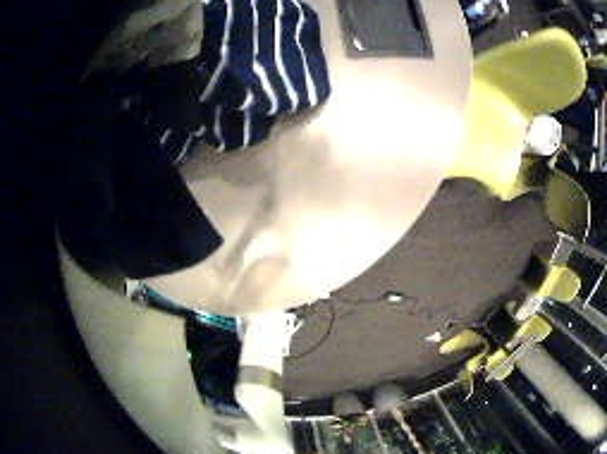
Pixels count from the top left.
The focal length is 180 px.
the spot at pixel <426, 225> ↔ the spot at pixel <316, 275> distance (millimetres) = 1067
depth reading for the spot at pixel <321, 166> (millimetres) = 228
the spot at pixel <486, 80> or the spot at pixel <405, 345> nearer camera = spot at pixel <486, 80>
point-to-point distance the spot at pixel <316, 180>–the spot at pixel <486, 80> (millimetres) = 779
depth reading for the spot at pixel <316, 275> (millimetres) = 296
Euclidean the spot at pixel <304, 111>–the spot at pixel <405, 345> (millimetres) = 2266
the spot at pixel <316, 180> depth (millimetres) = 236
